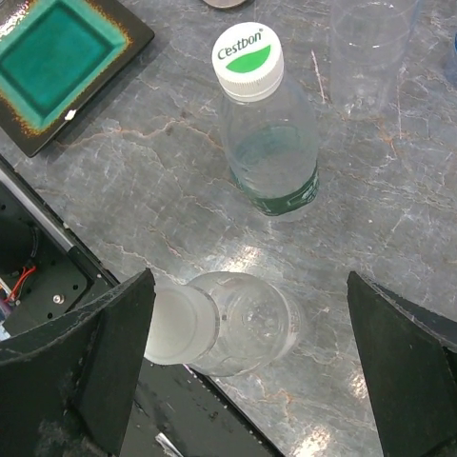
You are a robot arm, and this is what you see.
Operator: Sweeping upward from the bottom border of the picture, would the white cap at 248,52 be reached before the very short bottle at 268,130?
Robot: no
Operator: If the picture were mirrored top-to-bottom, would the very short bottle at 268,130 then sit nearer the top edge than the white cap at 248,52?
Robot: yes
